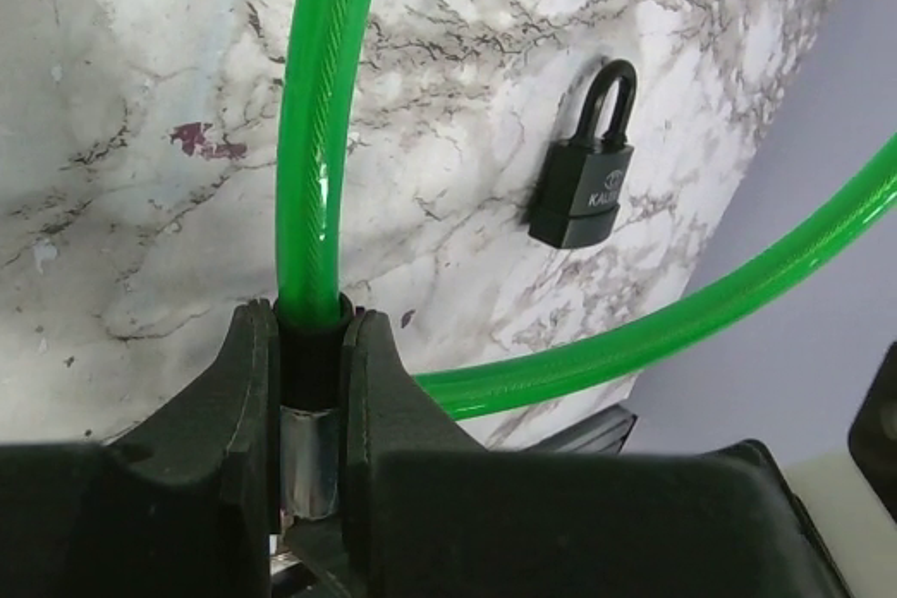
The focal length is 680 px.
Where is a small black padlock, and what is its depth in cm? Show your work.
Position in the image: (574, 207)
Endpoints: (561, 247), (622, 61)
Apparent size = √((622 − 561)² + (247 − 61)²) = 196 px
Real size ≈ 9.0 cm
Distance from the camera = focal length × real size / apparent size = 680 × 9.0 / 196 = 31.2 cm
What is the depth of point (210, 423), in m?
0.083
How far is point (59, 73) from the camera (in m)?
0.147
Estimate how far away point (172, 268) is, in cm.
19.4
